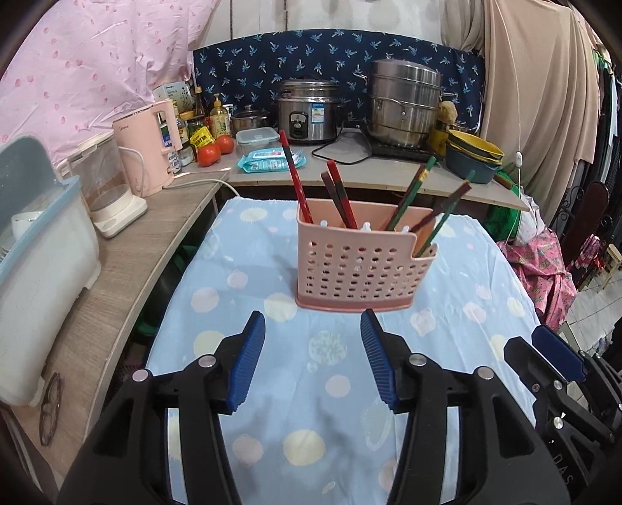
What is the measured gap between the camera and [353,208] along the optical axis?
1.011ft

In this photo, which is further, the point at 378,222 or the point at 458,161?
the point at 458,161

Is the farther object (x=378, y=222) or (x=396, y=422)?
(x=378, y=222)

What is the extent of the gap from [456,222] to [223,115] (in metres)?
0.98

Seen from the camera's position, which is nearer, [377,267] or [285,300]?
[377,267]

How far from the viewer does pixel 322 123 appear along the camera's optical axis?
0.81 metres

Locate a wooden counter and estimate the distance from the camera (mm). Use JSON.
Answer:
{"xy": [128, 248], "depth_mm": 377}

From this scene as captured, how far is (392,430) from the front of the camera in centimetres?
21.4

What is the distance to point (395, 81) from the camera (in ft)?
1.99

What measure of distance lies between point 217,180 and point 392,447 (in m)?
0.65

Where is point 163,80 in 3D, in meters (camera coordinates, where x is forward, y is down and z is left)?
(0.699, -0.762, 0.658)

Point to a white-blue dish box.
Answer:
(35,264)

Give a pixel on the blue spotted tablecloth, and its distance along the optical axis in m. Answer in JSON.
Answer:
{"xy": [241, 295], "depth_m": 0.357}

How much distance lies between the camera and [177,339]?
0.961 ft

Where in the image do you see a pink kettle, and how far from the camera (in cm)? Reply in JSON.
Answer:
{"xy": [145, 152], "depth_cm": 47.0}

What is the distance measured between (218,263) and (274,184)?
321mm

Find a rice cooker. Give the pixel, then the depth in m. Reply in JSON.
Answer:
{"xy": [306, 116], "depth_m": 0.770}

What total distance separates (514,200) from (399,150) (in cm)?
49.8

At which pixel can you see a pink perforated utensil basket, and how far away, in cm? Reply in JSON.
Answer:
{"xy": [358, 264], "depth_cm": 28.6}

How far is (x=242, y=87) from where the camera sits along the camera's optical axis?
0.94m

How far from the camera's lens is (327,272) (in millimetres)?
303

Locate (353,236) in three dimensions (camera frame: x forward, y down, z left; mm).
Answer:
(257, -17, -46)

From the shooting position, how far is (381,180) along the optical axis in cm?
64.2
